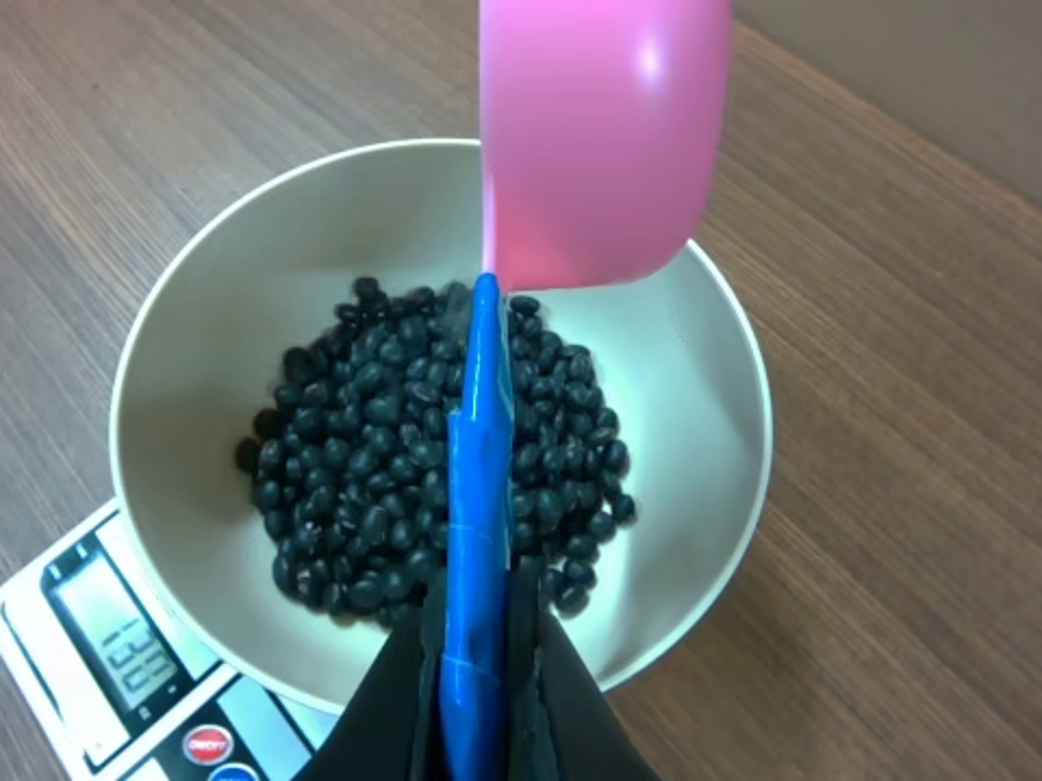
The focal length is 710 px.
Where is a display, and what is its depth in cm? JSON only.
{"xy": [131, 654], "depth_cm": 22.6}
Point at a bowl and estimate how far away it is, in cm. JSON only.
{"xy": [372, 213], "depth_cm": 23.3}
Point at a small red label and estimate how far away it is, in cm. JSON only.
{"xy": [209, 745], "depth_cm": 21.4}
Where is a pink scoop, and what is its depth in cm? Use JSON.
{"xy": [604, 68], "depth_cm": 10.3}
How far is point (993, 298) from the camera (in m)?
0.323
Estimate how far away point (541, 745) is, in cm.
6.4
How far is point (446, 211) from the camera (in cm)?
23.9
